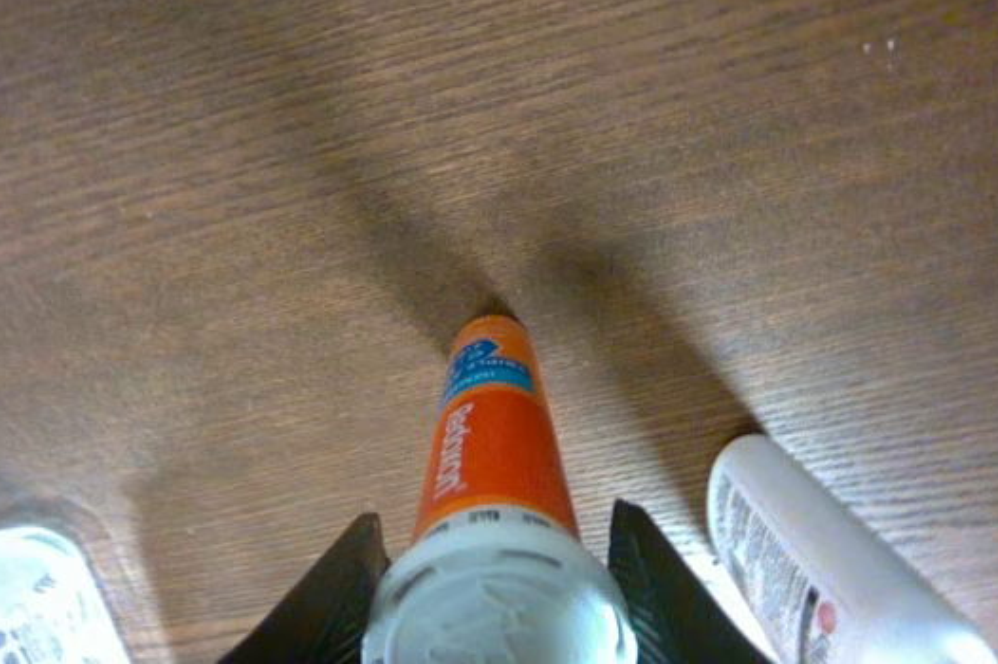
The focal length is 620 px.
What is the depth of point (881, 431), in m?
0.211
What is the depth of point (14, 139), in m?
0.195
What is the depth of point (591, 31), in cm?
18.4
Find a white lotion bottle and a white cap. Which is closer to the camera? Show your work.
White lotion bottle: at (845, 606), depth ~ 13.3 cm
White cap: at (499, 596), depth ~ 7.3 cm
Depths: 7.3 < 13.3
Answer: white cap
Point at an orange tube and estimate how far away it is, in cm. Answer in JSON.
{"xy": [496, 456], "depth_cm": 10.1}
